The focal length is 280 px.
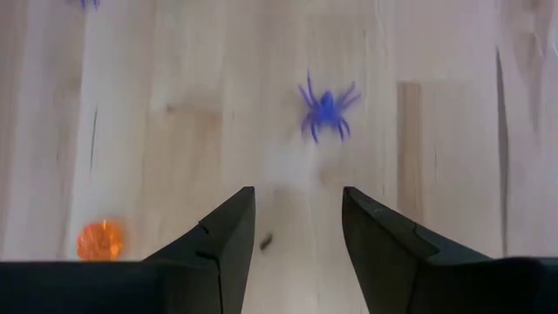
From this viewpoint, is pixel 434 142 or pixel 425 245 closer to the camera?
pixel 425 245

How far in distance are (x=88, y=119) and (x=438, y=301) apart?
18.5 cm

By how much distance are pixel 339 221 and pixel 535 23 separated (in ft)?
0.42

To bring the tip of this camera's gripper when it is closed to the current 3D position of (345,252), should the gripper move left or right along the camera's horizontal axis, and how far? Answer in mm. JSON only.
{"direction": "right", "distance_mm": 22}

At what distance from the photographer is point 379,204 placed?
0.09 m

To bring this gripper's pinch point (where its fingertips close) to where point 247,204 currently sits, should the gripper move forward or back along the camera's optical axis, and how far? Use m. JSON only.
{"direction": "back", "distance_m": 0.021}

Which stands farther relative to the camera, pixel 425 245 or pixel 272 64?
pixel 272 64

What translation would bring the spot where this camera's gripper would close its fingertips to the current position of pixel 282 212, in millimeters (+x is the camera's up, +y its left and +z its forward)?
(-9, 7, 32)

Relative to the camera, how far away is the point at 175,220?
15.0cm

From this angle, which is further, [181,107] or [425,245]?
[181,107]

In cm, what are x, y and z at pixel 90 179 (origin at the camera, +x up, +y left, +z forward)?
(-1.3, 10.6, 16.0)

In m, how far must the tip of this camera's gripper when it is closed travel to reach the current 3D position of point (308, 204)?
0.03

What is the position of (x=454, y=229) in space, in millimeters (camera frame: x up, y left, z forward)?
(-33, -80, 127)

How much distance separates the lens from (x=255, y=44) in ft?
0.49

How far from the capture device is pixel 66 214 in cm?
16.1

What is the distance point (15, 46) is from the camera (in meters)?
0.18

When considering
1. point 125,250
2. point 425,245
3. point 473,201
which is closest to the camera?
point 425,245

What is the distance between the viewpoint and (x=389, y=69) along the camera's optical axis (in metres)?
0.14

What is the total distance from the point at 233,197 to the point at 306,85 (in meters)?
0.08

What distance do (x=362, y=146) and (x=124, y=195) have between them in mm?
129

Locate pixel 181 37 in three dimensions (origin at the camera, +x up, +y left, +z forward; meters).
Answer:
(0.066, 0.053, 0.158)

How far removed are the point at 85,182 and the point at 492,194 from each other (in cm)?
20.9

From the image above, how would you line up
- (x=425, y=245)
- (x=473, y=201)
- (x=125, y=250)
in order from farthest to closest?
(x=125, y=250) → (x=473, y=201) → (x=425, y=245)

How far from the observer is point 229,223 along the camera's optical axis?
0.07m

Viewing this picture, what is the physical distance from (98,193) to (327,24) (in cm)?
15.4

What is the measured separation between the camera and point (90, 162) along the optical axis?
0.16m

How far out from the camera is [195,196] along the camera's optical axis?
0.489ft
